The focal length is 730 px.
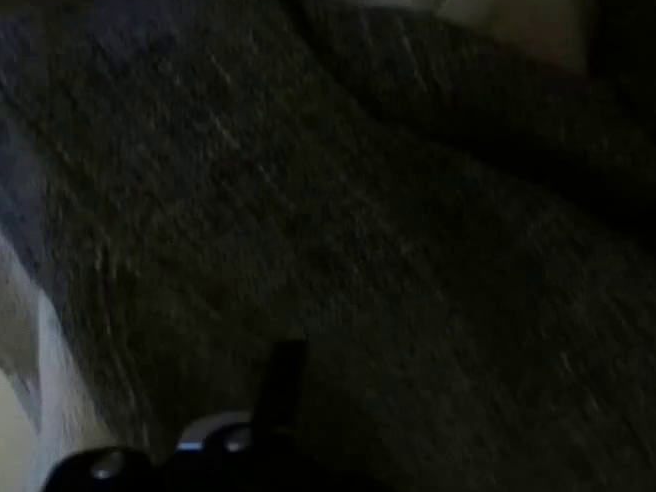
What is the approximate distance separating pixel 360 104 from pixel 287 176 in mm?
42

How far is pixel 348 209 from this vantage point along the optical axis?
0.29 m

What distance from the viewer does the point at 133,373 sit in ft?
0.98

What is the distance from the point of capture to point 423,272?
0.30m

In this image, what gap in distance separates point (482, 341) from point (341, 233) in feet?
0.26

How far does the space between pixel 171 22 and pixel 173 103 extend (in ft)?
0.12

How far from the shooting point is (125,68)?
0.29 meters

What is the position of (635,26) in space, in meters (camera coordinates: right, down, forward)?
(0.140, -0.100, 0.331)

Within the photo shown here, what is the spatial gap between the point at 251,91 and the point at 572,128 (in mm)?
136

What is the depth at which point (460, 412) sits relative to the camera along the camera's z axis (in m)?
0.34

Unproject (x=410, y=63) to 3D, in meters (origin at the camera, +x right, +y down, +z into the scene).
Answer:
(0.034, -0.074, 0.301)

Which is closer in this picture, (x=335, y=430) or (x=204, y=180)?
(x=204, y=180)

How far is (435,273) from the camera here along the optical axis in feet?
1.00

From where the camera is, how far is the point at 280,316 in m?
0.30

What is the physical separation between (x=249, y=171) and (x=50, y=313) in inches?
3.93

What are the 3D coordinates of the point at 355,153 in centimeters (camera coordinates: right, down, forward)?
(1.1, -3.7, 29.4)

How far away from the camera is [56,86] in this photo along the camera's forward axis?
283 mm

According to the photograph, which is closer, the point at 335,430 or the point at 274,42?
the point at 274,42

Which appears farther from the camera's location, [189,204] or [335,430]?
[335,430]

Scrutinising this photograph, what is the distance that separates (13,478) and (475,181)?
365 millimetres

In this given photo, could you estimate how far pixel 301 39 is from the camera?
29.7 centimetres
